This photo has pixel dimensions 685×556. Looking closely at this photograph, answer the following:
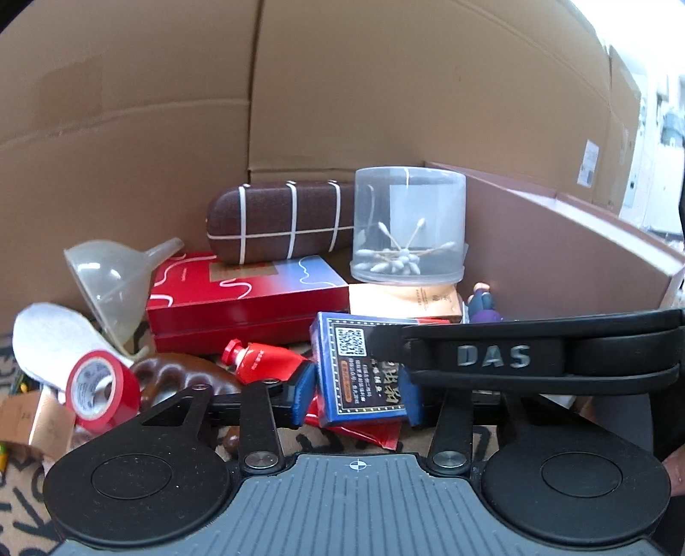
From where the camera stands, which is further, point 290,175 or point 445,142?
point 445,142

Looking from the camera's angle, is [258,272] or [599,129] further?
[599,129]

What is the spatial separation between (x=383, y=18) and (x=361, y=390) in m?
0.31

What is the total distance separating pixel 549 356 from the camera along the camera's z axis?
0.206 feet

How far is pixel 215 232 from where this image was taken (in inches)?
8.49

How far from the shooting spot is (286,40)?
0.661ft

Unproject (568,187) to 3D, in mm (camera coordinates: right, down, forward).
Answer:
(387, -188, 465)

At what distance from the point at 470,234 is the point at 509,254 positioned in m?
0.05

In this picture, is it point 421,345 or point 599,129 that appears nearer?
point 421,345

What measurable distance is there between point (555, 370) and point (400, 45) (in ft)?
1.02

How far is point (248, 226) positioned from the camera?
22.2 centimetres

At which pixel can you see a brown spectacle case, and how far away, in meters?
(278,223), 0.234 meters

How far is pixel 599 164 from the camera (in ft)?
1.61

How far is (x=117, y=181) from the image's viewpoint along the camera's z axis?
0.19 m

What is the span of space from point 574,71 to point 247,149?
0.53 meters

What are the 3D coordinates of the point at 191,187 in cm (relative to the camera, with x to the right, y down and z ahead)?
(-13.6, -8.6, 23.0)

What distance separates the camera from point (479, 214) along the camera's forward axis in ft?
0.85

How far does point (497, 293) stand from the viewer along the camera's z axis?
0.823 feet
